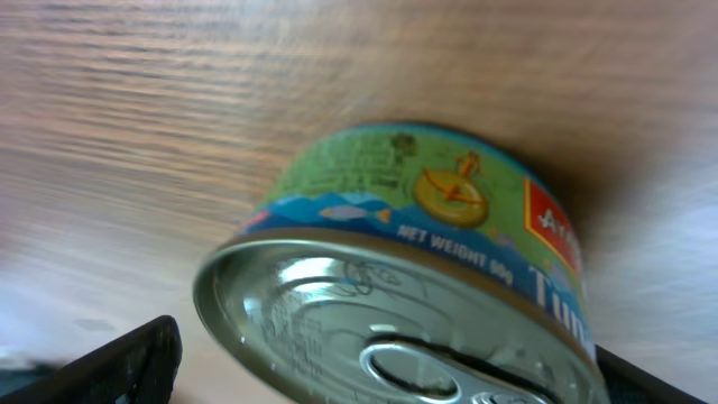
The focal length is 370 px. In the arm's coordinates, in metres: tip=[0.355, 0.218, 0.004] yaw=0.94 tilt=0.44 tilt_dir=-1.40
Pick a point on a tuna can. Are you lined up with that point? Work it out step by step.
Tuna can: pixel (387, 259)
Spot straight below the gripper: (373, 282)
Offset right in the image ~ 0.009 m
Offset up in the image ~ 0.049 m
Image right, in the arm's axes = (cos(yaw), sin(yaw)) = (cos(0.94), sin(0.94)) = (0.590, 0.808)
Image up, in the arm's axes = (-sin(yaw), cos(yaw)) = (-0.808, 0.590)
Move = offset right * image right + offset up * image up = 0.009 * (0.590, 0.808) + 0.049 * (-0.808, 0.590) = (-0.034, 0.036) m
New position = tip + move = (0.355, 0.218) + (-0.034, 0.036) = (0.321, 0.254) m
Length of the move = sqrt((-0.034)**2 + 0.036**2) = 0.050 m
Lined up (within 0.02 m)? 0.050 >= 0.02, so no
